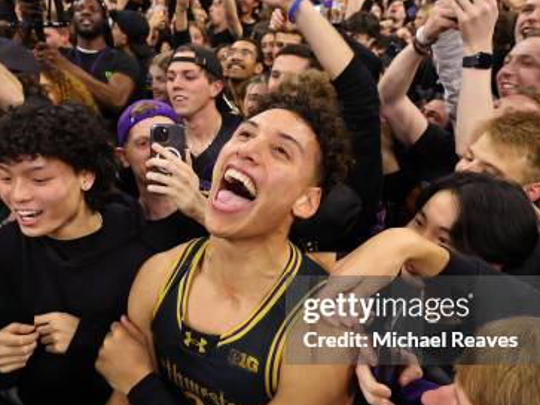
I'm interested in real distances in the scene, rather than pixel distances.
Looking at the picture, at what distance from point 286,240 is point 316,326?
0.33 meters

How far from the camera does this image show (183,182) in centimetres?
172

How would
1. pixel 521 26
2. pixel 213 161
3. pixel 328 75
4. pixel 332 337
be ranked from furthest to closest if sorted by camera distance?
1. pixel 521 26
2. pixel 213 161
3. pixel 328 75
4. pixel 332 337

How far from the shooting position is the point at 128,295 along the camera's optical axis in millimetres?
1602

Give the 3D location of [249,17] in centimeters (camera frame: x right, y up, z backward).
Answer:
(-32, 267, -758)

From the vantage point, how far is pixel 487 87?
7.71 ft

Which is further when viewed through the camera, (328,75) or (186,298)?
(328,75)

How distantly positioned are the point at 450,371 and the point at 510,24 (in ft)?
12.1

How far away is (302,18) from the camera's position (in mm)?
2041

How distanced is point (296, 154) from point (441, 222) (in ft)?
1.63

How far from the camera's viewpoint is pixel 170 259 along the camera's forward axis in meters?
1.55

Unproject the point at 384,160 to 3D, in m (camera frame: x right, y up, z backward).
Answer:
(0.56, 0.21, -2.70)

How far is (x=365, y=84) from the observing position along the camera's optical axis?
78.0 inches

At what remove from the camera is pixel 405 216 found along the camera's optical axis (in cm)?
264

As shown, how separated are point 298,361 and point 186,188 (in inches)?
28.0

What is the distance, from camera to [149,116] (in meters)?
2.43

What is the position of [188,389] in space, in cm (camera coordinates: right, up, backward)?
(-23, -53, -143)

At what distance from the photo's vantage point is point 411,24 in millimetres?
6739

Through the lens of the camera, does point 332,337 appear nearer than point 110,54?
Yes

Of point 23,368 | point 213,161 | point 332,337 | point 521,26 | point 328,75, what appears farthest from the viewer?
point 521,26

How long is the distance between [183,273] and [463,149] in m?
1.41

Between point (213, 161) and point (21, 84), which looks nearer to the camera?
point (21, 84)

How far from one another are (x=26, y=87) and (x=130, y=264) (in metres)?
1.31
